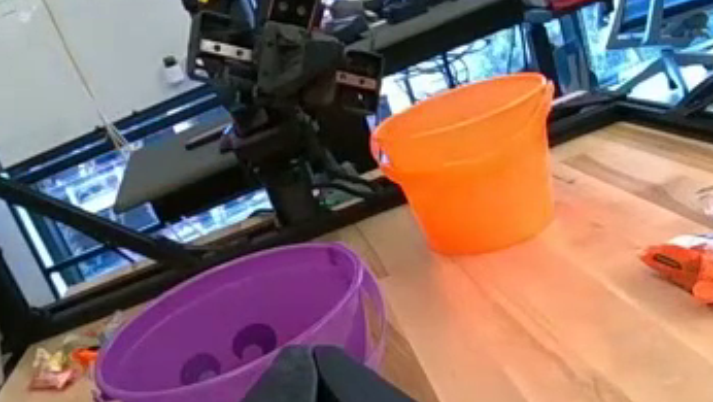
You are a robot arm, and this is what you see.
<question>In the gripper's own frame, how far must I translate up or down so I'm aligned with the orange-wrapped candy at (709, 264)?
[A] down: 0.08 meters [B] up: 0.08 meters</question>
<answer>A</answer>
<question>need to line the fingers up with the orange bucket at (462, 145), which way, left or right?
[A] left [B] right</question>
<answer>B</answer>
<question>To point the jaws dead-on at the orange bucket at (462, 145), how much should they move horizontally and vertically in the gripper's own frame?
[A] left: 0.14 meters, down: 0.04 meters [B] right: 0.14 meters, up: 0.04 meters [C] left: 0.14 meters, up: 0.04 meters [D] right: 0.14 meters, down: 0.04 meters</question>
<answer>D</answer>
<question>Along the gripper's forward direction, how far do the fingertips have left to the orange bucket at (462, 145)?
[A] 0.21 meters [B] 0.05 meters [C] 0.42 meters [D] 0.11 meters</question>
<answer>C</answer>
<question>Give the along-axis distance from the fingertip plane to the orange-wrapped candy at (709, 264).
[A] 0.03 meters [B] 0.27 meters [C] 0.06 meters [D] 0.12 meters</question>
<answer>B</answer>
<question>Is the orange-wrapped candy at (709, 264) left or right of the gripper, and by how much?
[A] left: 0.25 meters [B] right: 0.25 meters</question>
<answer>B</answer>
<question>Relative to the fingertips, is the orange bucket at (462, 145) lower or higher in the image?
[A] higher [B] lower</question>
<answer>A</answer>
